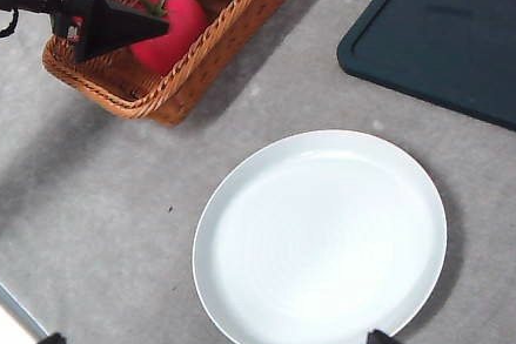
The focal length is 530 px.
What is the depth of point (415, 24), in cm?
44.9
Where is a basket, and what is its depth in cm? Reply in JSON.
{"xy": [174, 90], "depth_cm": 45.8}
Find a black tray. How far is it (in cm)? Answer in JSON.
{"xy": [471, 29], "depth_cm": 42.3}
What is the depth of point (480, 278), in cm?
34.3
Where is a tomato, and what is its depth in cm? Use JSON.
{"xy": [168, 2], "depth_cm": 48.9}
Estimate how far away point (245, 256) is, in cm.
41.7
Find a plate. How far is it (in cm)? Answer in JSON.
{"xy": [320, 241], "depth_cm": 39.7}
